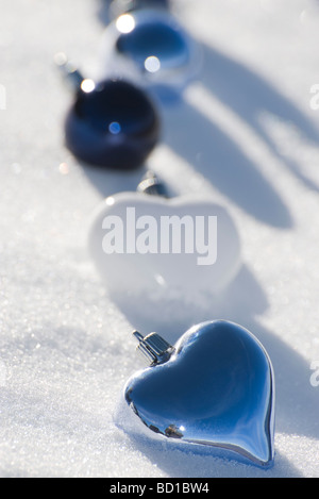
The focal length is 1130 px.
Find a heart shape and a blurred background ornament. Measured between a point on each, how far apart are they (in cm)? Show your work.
Heart shape: pixel (156, 263), depth ≈ 45.8 cm
Blurred background ornament: pixel (110, 121), depth ≈ 52.7 cm
Gap across the image ≈ 6.9 cm
Depth gap = 52.7 − 45.8 = 6.9 cm
Straight-line distance = √(gap across the image² + depth gap²) = √(6.9² + 6.9²) = 9.8 cm
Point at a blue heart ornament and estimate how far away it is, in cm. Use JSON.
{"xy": [208, 391], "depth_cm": 38.4}
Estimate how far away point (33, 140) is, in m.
0.56
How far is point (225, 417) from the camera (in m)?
0.38
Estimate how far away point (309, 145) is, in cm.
57.3
